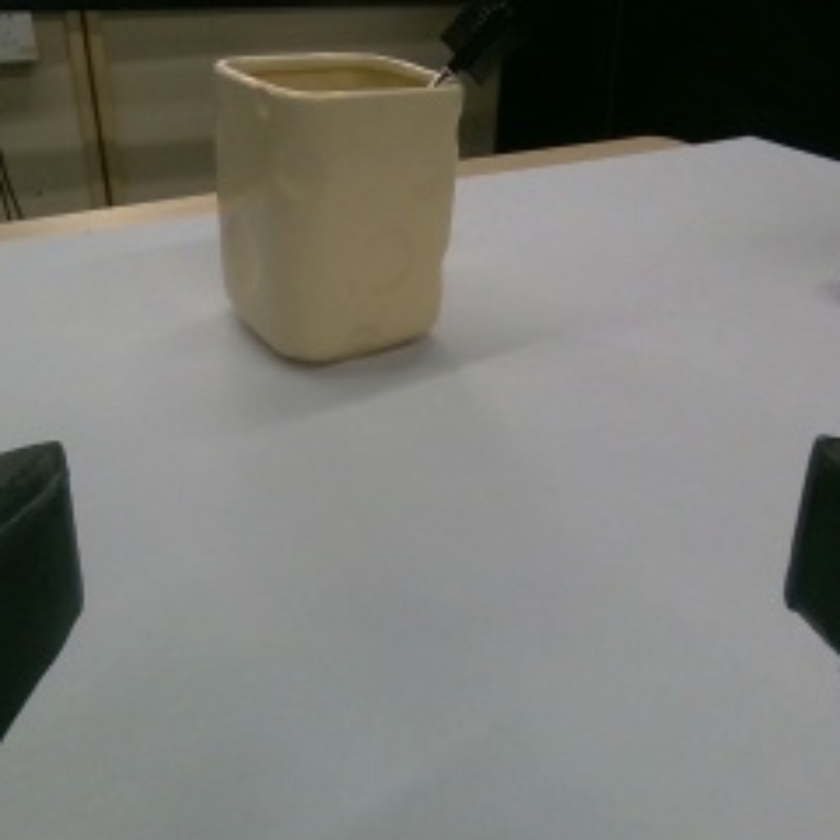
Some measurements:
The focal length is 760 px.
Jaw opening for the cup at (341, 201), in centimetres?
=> 9.7
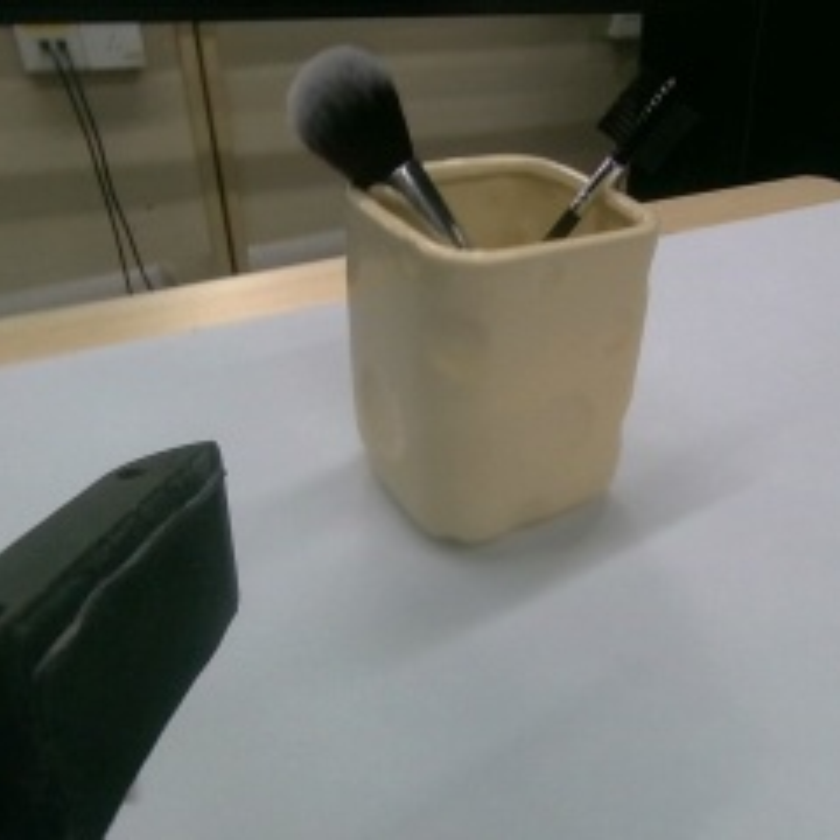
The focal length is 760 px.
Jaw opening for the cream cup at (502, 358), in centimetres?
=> 9.5
